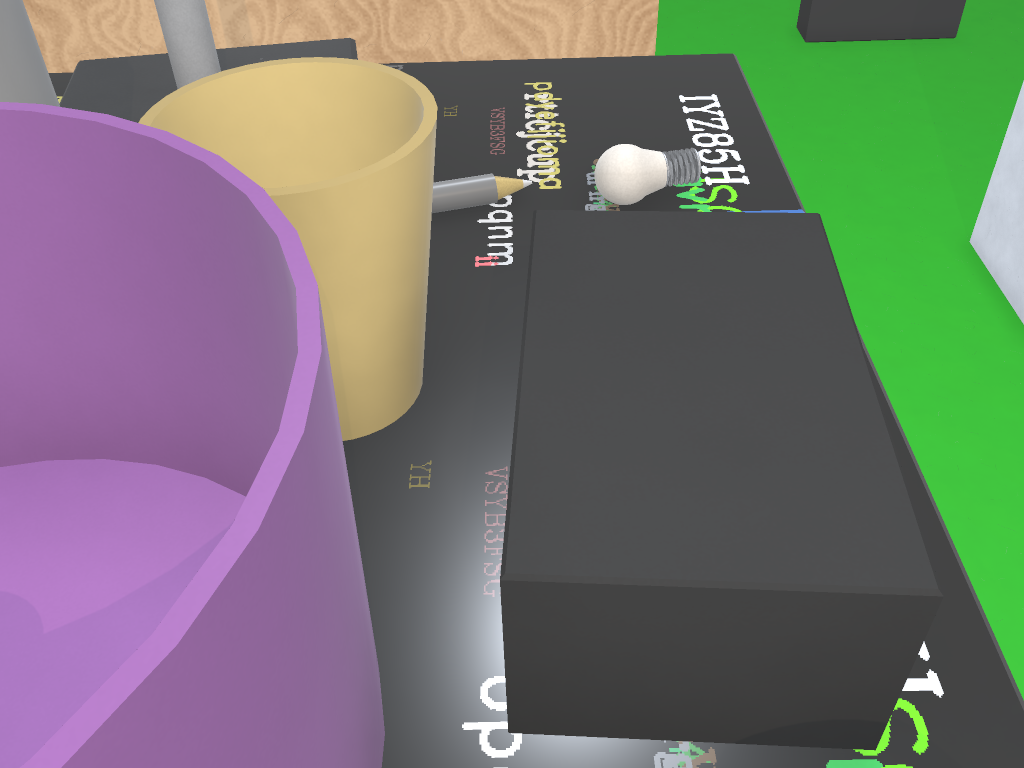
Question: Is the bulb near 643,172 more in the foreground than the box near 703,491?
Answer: No.

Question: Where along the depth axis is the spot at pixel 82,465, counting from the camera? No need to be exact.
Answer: 24 cm.

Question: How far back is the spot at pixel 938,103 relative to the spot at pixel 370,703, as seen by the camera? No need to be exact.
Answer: 223 cm.

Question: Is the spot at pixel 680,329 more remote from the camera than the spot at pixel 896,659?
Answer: Yes.

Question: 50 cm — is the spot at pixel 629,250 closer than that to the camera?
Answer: Yes.

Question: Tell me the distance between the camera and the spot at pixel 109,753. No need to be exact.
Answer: 9 cm.

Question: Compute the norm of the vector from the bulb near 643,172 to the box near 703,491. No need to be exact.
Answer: 17 cm.

